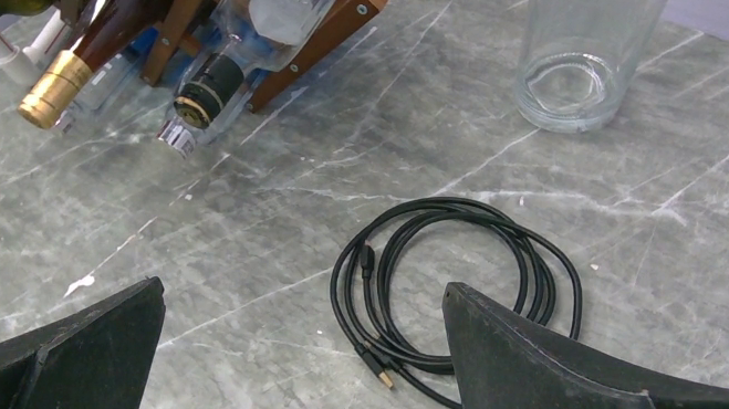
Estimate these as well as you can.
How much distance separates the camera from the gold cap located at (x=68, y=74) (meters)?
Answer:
0.391 meters
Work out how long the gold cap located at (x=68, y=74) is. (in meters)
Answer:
0.065 meters
